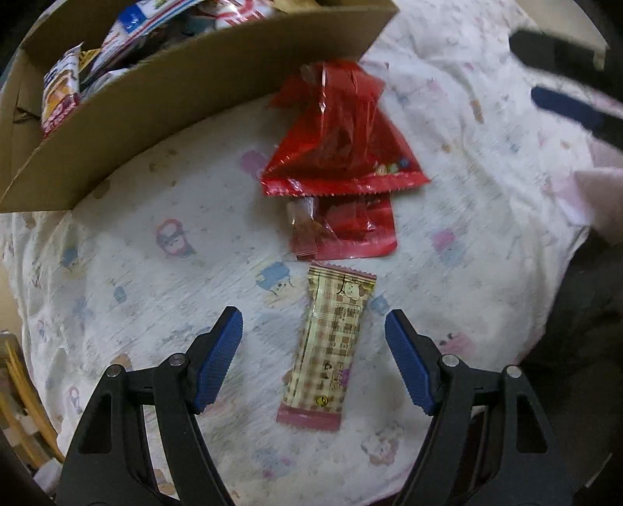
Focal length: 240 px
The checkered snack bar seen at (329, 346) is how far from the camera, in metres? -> In this image, the depth of the checkered snack bar seen at (329, 346) is roughly 0.121 metres.
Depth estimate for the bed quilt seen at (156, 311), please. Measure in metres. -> Along the camera's viewing axis, the bed quilt seen at (156, 311) is 0.122 metres out.
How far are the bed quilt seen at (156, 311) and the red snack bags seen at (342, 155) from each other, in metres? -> The bed quilt seen at (156, 311) and the red snack bags seen at (342, 155) sit about 0.142 metres from each other.
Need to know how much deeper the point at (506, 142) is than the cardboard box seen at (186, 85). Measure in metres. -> The offset in depth of the point at (506, 142) relative to the cardboard box seen at (186, 85) is 0.069 metres.
